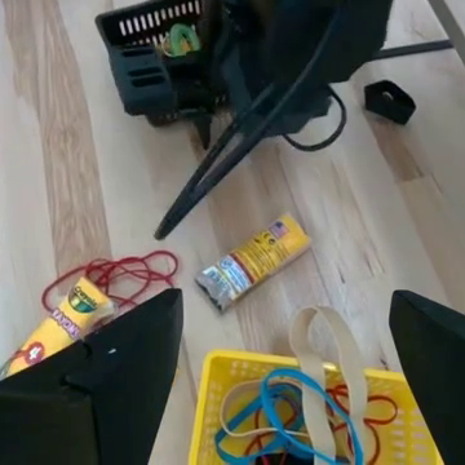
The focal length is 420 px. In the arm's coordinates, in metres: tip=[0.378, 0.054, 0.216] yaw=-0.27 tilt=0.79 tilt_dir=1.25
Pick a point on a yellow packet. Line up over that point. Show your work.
Yellow packet: pixel (257, 258)
Where the gripper would land: (249, 380)
Gap right in the picture ≈ 0.007 m
Gap up in the picture ≈ 0.091 m
Picture right, in the arm's axes = (cos(yaw), sin(yaw)) = (cos(-0.27), sin(-0.27)) = (0.964, -0.267)
Picture up, in the arm's axes = (-sin(yaw), cos(yaw)) = (0.267, 0.964)
Move = gap right × picture right + gap up × picture up = 0.007 × (0.964, -0.267) + 0.091 × (0.267, 0.964) = (0.031, 0.086) m
Target = tip + move = (0.378, 0.054) + (0.031, 0.086) = (0.409, 0.140) m
Length of the move = √(0.031² + 0.086²) = 0.091 m
Lined up to begin with (within 0.02 m)? 0.091 ≥ 0.02, so no
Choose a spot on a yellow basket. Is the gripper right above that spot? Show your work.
Yellow basket: pixel (231, 367)
Where the gripper would land: (249, 380)
Gap right in the picture ≈ -0.012 m
Gap up in the picture ≈ 0.006 m
Picture right, in the arm's axes = (cos(yaw), sin(yaw)) = (cos(-0.27), sin(-0.27)) = (0.964, -0.267)
Picture up, in the arm's axes = (-sin(yaw), cos(yaw)) = (0.267, 0.964)
Move = gap right × picture right + gap up × picture up = -0.012 × (0.964, -0.267) + 0.006 × (0.267, 0.964) = (-0.010, 0.009) m
Target = tip + move = (0.378, 0.054) + (-0.010, 0.009) = (0.368, 0.063) m
Length of the move = √((-0.010)² + 0.009²) = 0.013 m
Lined up (within 0.02 m)? 0.013 < 0.02, so yes
